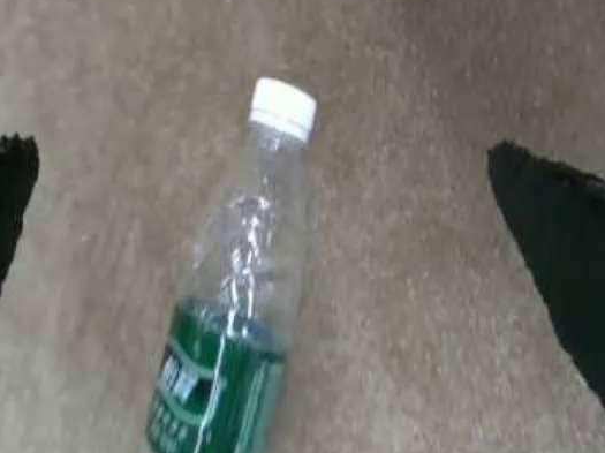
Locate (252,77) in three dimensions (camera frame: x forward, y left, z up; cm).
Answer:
(32.3, 2.9, 6.5)

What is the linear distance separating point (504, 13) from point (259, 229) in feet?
0.517

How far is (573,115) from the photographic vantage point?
12.38 inches

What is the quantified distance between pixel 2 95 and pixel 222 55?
14.6 cm

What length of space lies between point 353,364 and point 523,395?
0.089 meters

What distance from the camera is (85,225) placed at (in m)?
0.334

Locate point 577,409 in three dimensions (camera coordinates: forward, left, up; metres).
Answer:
(0.322, -0.140, -0.070)

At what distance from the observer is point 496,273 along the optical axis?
0.321 m

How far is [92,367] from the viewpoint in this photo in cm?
33.8

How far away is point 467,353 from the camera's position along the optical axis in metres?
0.324

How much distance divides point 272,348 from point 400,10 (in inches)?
6.11

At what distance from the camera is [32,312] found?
33.9 centimetres

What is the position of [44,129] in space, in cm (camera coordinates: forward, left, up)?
(33.3, 16.3, 4.5)

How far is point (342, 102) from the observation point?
32.0 cm

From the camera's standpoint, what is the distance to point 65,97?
0.330 metres

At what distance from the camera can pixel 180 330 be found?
0.277m

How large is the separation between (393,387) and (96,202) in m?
0.192

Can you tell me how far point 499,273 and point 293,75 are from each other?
0.137m
